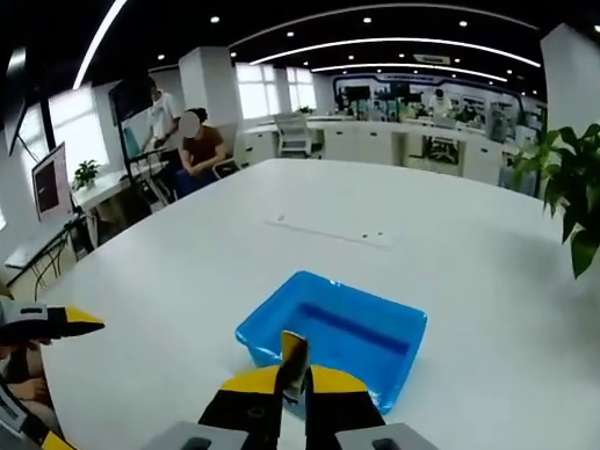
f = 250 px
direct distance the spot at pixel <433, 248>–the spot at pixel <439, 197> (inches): 11
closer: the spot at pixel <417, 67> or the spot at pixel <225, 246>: spot at pixel <225, 246>
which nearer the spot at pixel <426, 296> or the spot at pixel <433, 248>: spot at pixel <426, 296>
